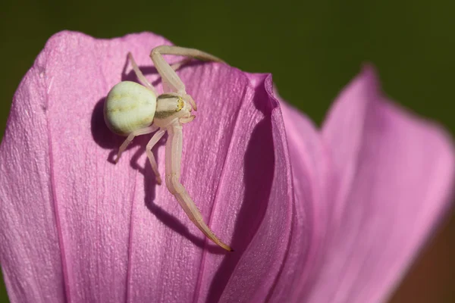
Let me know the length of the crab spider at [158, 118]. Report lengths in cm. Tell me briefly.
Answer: I make the crab spider at [158, 118] about 1.9cm.
